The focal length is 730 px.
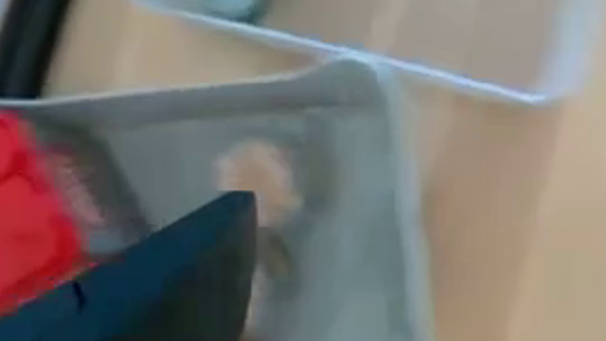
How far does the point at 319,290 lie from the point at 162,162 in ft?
0.305

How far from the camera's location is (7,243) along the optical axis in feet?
0.870

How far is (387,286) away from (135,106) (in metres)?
0.132

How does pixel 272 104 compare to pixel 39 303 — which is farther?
pixel 272 104

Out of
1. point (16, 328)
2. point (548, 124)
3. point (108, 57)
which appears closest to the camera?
point (16, 328)

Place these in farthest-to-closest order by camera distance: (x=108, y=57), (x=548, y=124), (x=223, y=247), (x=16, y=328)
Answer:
(x=108, y=57), (x=548, y=124), (x=223, y=247), (x=16, y=328)

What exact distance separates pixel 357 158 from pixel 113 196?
0.106m

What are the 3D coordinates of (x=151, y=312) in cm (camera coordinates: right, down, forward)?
(-1.4, 1.4, 7.5)

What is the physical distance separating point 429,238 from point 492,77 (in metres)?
0.079

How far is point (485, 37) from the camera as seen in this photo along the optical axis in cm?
32.6

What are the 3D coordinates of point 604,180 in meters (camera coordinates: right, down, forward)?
(0.135, 0.005, 0.314)

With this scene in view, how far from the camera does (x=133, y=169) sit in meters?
0.346

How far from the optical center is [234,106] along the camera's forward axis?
0.323m

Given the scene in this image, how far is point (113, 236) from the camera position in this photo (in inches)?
11.53

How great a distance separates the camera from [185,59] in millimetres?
349

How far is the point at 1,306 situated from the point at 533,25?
244mm

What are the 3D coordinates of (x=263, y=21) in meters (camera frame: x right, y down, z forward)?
(-0.018, -0.071, 0.342)

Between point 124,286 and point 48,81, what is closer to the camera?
point 124,286

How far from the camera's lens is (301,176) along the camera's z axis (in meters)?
0.333

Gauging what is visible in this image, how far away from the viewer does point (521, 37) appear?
32.3 cm

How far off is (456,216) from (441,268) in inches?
0.94

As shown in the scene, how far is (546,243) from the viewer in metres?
0.317

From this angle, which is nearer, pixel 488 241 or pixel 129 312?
pixel 129 312
